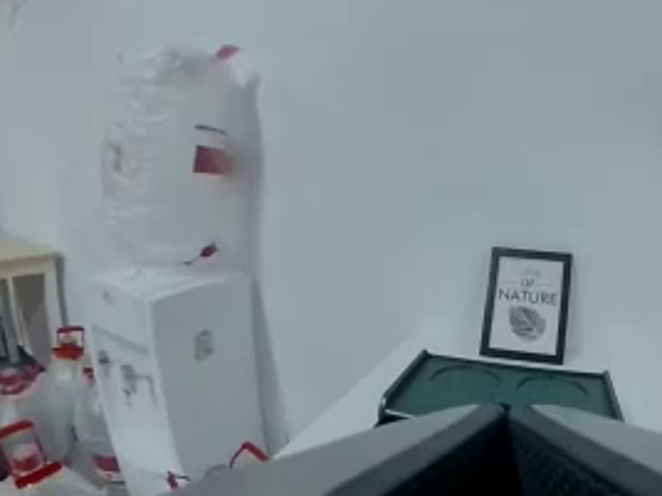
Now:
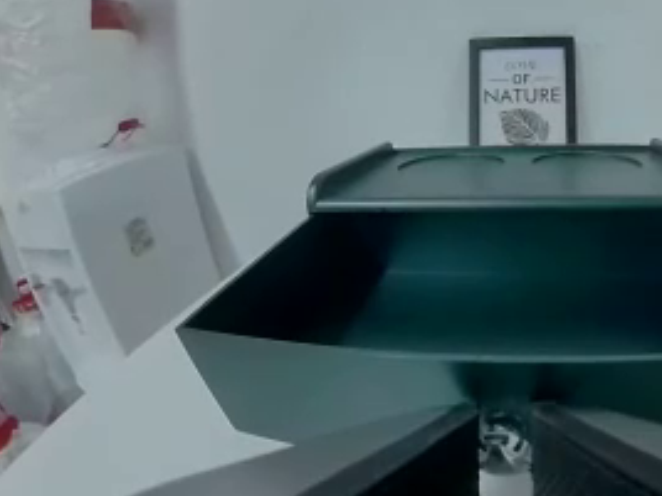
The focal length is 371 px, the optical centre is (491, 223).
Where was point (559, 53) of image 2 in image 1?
[560, 266]
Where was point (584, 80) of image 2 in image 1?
[576, 288]
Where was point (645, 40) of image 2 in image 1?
[629, 259]
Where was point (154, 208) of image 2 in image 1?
[219, 324]
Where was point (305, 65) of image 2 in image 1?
[362, 241]
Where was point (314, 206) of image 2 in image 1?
[383, 412]
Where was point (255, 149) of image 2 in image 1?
[311, 294]
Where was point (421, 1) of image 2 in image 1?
[459, 211]
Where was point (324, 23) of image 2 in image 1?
[383, 213]
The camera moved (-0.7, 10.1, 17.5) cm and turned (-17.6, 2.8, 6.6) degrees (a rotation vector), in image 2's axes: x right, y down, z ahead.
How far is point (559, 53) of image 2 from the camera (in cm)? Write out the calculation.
Same point in image 1: (560, 266)
Lens distortion: too large to triangulate
Depth by eye ≈ 49.7 cm
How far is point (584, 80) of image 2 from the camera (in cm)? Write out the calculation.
Same point in image 1: (576, 288)
Lens distortion: too large to triangulate
Depth by eye ≈ 52.1 cm
